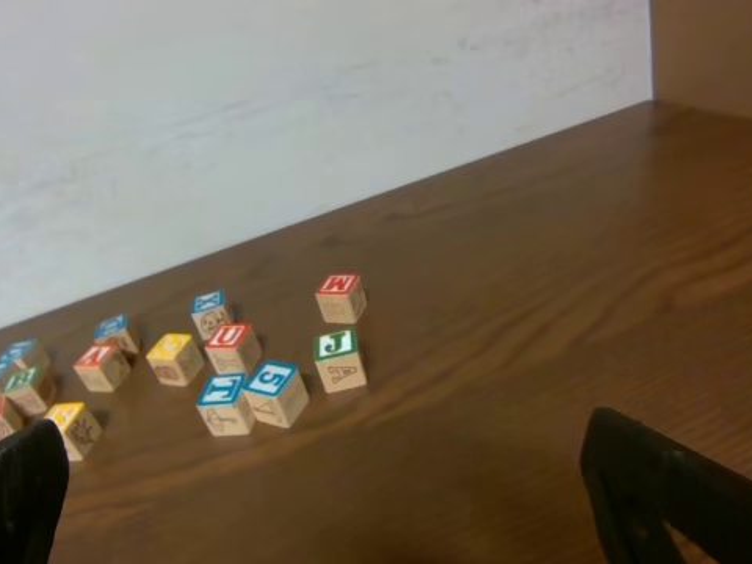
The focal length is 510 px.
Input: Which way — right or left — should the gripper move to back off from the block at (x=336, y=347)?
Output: Left
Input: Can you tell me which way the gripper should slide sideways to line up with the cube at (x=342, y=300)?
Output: Right
